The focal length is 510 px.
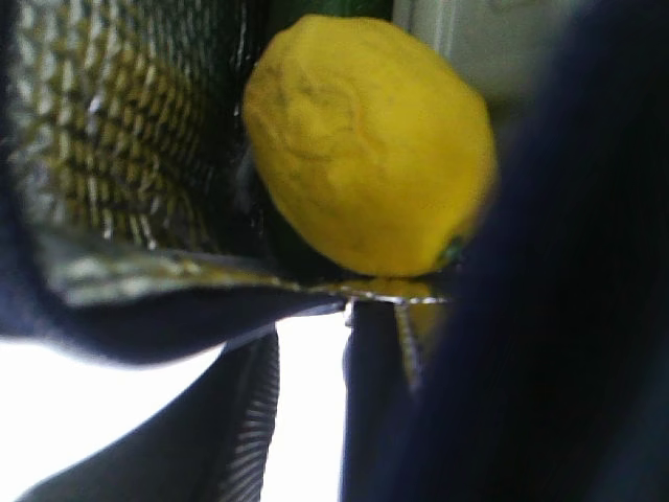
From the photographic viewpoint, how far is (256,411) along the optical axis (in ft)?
0.303

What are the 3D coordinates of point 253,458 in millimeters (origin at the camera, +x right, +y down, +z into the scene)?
(-14, 39, 89)

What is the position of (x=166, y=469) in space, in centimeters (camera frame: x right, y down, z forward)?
(-2.0, 2.8, 6.1)

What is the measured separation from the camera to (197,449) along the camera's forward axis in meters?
0.066

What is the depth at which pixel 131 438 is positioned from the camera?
0.222 feet

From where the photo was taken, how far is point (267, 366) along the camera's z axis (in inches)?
3.95

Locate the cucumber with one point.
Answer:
[340,7]

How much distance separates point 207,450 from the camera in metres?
0.066

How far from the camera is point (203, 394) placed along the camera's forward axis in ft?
0.264

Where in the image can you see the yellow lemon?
(366, 146)

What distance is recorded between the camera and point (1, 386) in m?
0.293

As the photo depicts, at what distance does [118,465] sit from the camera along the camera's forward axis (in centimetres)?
6.2
